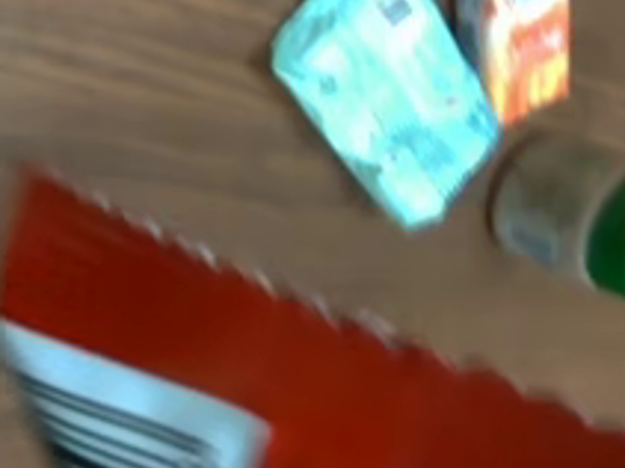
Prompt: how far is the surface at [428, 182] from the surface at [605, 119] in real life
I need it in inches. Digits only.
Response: 6.9

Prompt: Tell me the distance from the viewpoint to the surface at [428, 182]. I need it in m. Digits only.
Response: 0.463

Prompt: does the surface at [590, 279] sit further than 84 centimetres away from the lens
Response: No.

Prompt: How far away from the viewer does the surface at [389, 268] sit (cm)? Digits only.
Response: 51.4

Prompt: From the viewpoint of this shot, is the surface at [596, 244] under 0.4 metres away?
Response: No.

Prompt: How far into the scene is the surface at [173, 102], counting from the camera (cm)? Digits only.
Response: 38.7

